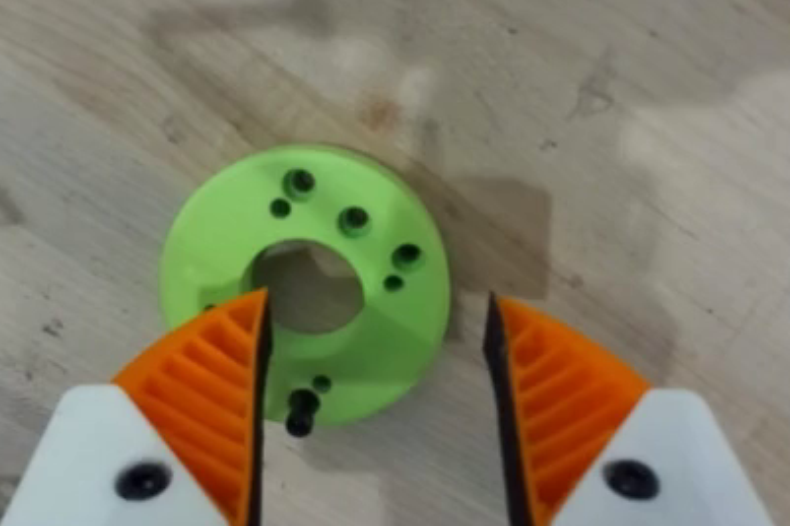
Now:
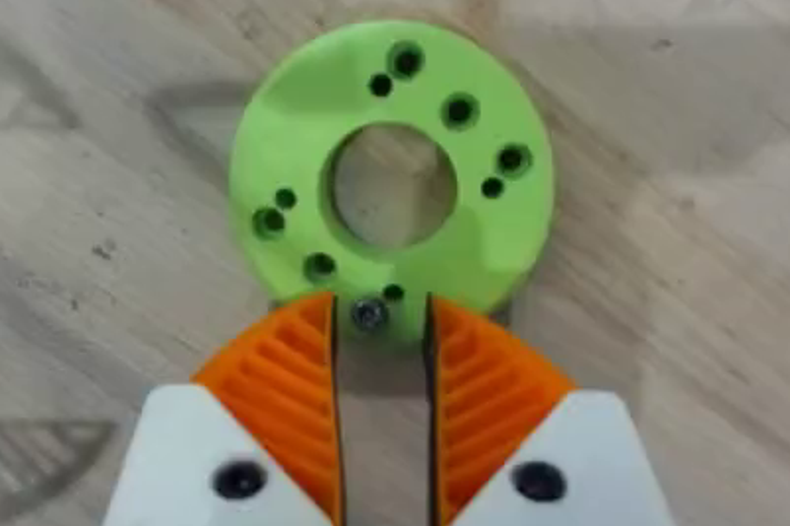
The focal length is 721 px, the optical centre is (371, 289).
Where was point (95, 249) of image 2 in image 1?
[44, 327]
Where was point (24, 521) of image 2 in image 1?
out of view
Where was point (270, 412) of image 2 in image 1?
moved
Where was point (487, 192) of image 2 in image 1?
[389, 287]
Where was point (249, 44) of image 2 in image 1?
[174, 147]
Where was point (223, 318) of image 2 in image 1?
hidden
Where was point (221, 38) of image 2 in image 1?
[148, 141]
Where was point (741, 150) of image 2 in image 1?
[622, 236]
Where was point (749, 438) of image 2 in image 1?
hidden
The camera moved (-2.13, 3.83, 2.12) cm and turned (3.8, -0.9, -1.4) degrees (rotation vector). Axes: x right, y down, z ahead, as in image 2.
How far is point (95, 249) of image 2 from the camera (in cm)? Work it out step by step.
In image 1: (44, 327)
Lens distortion: small
Corrected for the turn = (44, 327) rotated by (-3.8, 0.9, 1.4) degrees = (54, 367)
Disparity in y = 367 - 249 = 118 px
Pixels from centre = 367 - 289 = 78 px
Depth = (focal length · move down - pixels from centre · move ahead) / disparity = (721 · 3.83 - 78 · 2.12) / 118 = (2761.43 - 165.36) / 118 = 2596.07 / 118 = 22.0 cm
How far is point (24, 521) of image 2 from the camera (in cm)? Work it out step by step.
In image 1: out of view, so can't triangulate
Depth ≈ 24.5 cm
